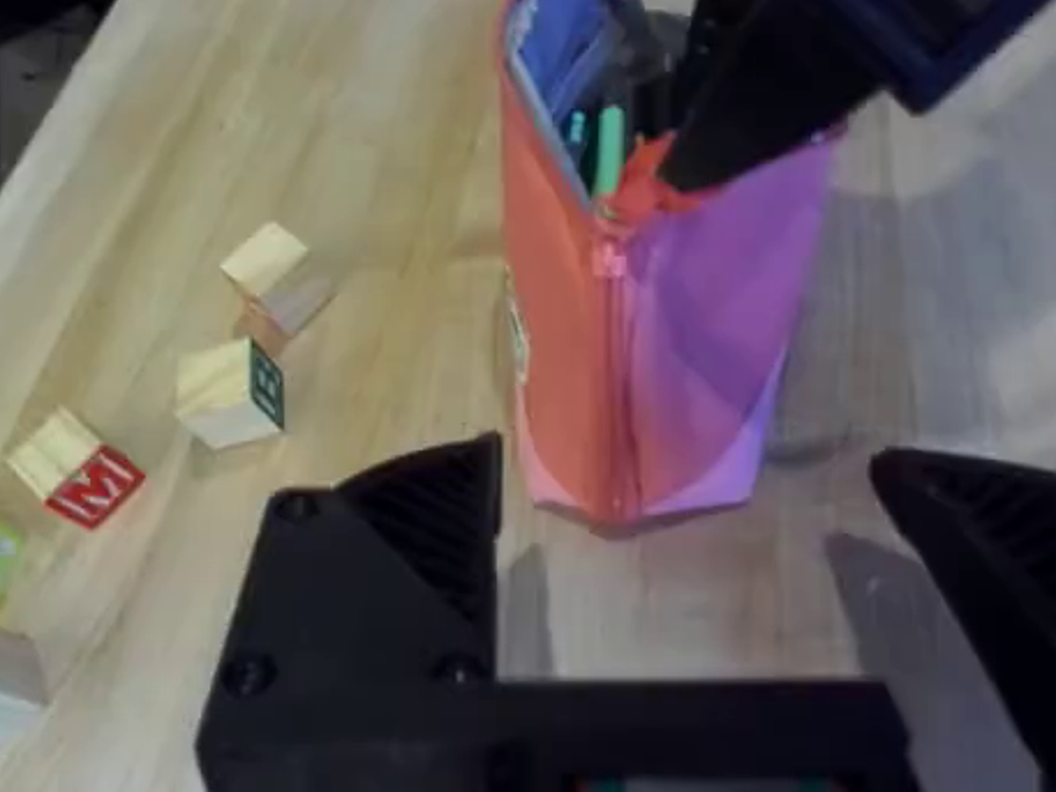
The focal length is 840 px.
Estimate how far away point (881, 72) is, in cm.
13.2
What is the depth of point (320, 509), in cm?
14.7
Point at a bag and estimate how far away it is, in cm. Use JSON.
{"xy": [657, 271], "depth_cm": 22.9}
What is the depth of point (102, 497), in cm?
32.8
